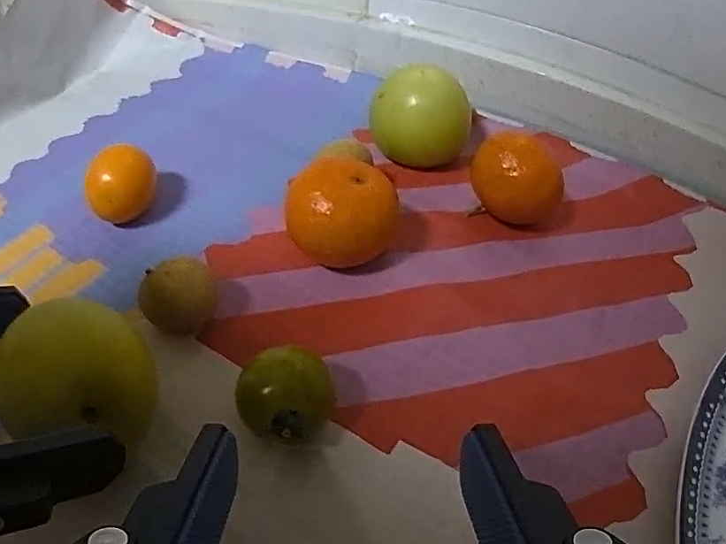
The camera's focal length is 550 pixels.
If the photo were rotated 360 degrees, which side would the green apple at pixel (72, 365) end up on, left or right? -> Left
If the image is cropped to the columns between its left edge and the small orange at pixel (341, 205)'s center, is the green apple's center inside the crop? -> Yes
If a grayscale depth render shows close things white and distant things black, which would be blacker, the green apple or the small orange at pixel (341, 205)? -> The small orange
